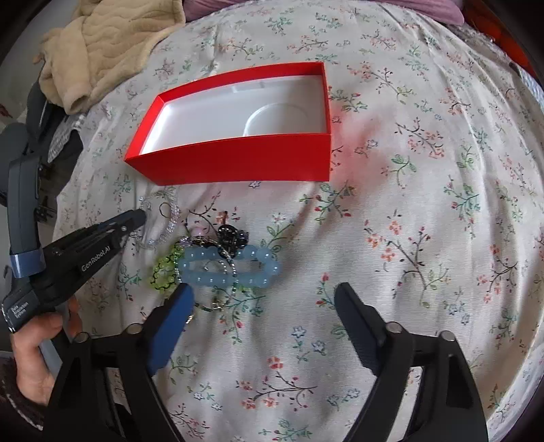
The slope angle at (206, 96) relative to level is 30 deg.
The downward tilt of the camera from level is 67 deg.
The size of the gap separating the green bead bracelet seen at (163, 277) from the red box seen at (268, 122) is 6 cm.
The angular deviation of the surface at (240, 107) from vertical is 85 deg.
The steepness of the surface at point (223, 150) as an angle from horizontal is 89 deg.
